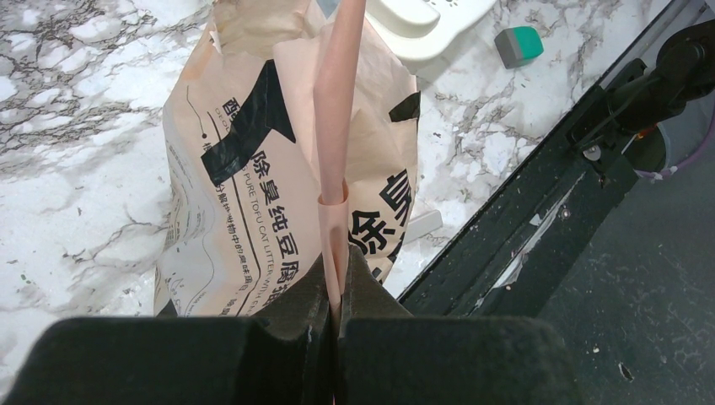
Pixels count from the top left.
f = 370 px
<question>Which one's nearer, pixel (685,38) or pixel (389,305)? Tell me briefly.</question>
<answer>Should be pixel (389,305).</answer>
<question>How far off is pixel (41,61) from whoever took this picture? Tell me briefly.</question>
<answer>Estimated at 30.4 centimeters.</answer>
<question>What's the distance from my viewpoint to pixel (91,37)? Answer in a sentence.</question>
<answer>Pixel (91,37) sits about 31.8 centimeters away.</answer>
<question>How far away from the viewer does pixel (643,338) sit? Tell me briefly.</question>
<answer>Depth: 44.4 centimeters.</answer>
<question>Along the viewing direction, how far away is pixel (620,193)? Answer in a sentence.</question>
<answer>I'd say 47.3 centimeters.</answer>
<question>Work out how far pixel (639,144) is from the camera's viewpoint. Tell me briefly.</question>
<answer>50.4 centimeters from the camera.</answer>
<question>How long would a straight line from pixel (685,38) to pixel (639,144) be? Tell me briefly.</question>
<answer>15.7 centimeters or so.</answer>
